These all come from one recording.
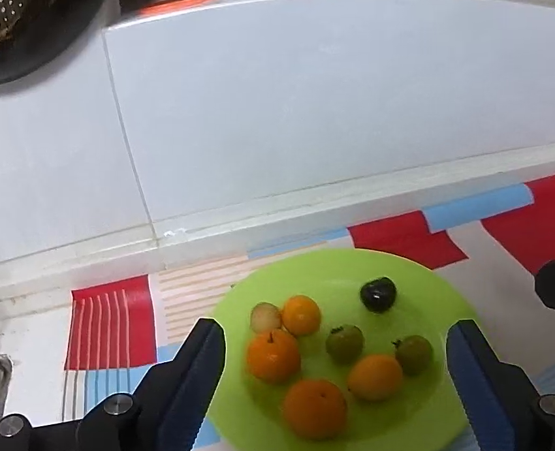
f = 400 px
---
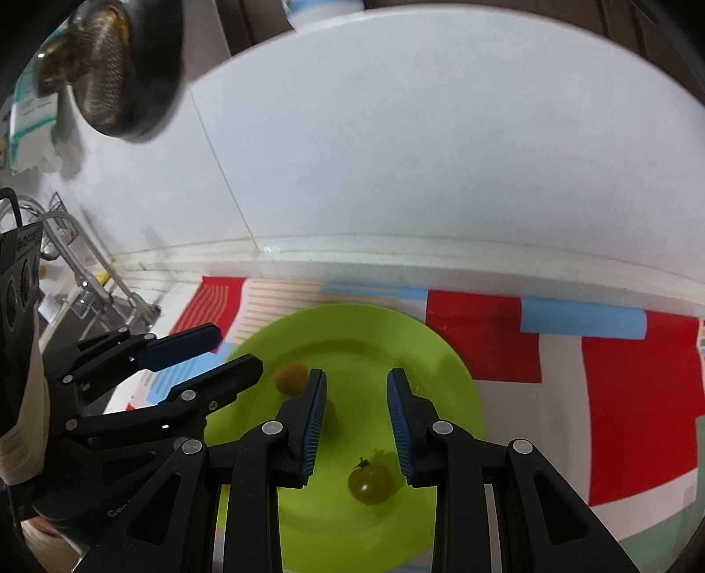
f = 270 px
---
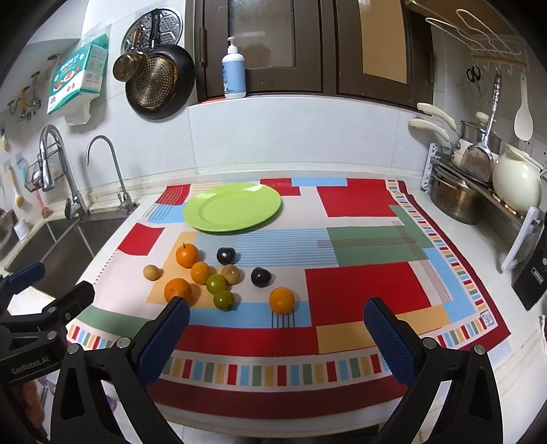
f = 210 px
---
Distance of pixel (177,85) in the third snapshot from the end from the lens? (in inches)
12.2 inches
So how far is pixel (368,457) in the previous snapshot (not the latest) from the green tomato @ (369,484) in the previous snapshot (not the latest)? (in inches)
1.2 inches
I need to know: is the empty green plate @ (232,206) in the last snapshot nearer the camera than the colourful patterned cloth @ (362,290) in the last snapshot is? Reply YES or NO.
NO
